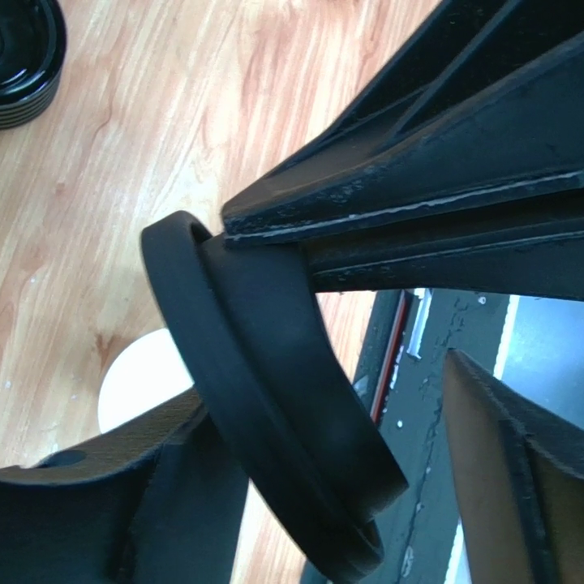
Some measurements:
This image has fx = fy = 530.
Operator: Depth of the black lid at [255, 389] from the viewer? Answer in centimeters. No need to be exact.
Robot: 8 cm
Operator: Say whether the arm needs to shift left or right to align with the black lid at [255, 389].
Robot: Left
